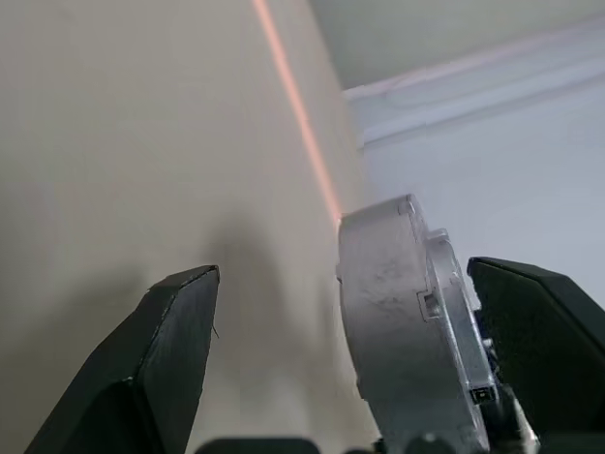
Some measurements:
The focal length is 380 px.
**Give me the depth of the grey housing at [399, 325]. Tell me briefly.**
Around 11.1 cm.

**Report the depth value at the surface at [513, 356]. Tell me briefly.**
Estimated at 8.5 cm.

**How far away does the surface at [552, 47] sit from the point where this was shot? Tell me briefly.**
Depth: 96.7 cm.

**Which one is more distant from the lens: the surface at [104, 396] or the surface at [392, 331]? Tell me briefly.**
The surface at [392, 331].

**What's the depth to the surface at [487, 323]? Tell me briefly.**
Somewhere near 9.6 cm.

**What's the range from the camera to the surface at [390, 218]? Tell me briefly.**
11.4 cm from the camera.

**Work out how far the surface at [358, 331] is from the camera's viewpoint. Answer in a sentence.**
I'd say 11.4 cm.

